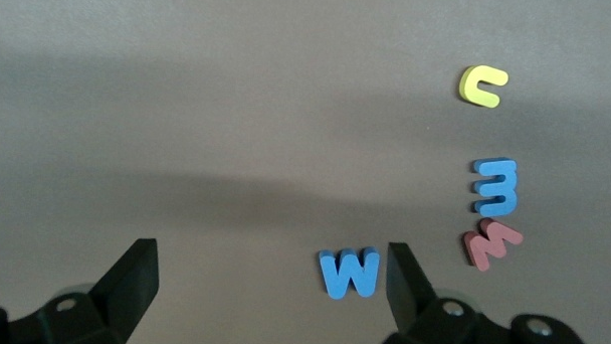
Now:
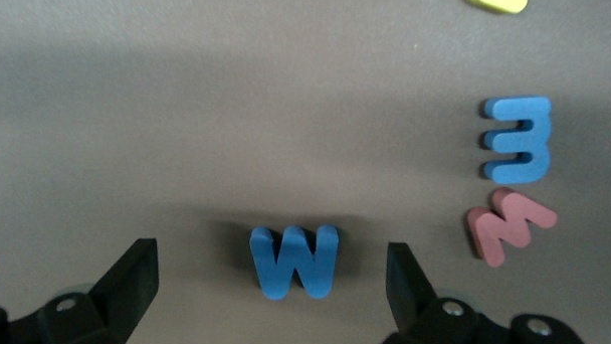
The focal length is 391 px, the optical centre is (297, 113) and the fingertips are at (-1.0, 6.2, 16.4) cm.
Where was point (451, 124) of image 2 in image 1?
[451, 176]
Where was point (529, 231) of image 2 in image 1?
[505, 247]
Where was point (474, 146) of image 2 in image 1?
[467, 191]
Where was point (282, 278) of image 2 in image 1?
[341, 285]
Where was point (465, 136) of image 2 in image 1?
[461, 184]
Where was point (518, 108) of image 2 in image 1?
[495, 167]
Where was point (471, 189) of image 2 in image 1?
[466, 219]
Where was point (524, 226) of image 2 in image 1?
[501, 244]
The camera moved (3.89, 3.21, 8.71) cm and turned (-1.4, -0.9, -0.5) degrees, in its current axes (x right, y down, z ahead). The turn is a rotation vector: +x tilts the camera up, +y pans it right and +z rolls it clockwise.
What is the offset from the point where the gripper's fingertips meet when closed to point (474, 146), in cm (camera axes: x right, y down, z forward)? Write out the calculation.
Match in image 1: (467, 191)
Lens distortion: small
With the camera's turn undone = (467, 191) rotated by (1.4, 0.9, 0.5) degrees = (473, 183)
Parallax in y = 183 − 146 = 37 px
Pixels from centre = 183 − 113 = 70 px
Depth = (focal length × move down − pixels from centre × move ahead) / parallax = (391 × 3.21 − 70 × 8.71) / 37 = (1255.11 − 609.7) / 37 = 645.41 / 37 = 17.4 cm
Right of the camera = (x − centre x) × depth / focal length = (474 − 297) × 17.4 / 391 = 7.9 cm
Down from the camera = (y − centre y) × depth / focal length = (146 − 113) × 17.4 / 391 = 1.5 cm
Offset = (right, down, depth) − fingertips = (7.9, 1.5, 17.4) − (-1.0, 6.2, 16.4) = (8.9, -4.7, 1.0) cm
Between the fingers? no
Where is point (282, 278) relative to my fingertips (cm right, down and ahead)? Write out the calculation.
Match in image 1: (341, 285)
Lens distortion: small
With the camera's turn undone = (341, 285) rotated by (1.4, 0.9, 0.5) degrees = (345, 274)
Parallax in x = 345 − 282 = 63 px
Pixels from centre = 345 − 297 = 48 px
Depth = (focal length × move right − pixels from centre × move ahead) / parallax = (391 × 3.89 − 48 × 8.71) / 63 = (1520.99 − 418.08) / 63 = 1102.91 / 63 = 17.5 cm
Right of the camera = (x − centre x) × depth / focal length = (282 − 297) × 17.5 / 391 = -0.7 cm
Down from the camera = (y − centre y) × depth / focal length = (278 − 113) × 17.5 / 391 = 7.4 cm
Offset = (right, down, depth) − fingertips = (-0.7, 7.4, 17.5) − (-1.0, 6.2, 16.4) = (0.3, 1.2, 1.1) cm
Between the fingers? maybe
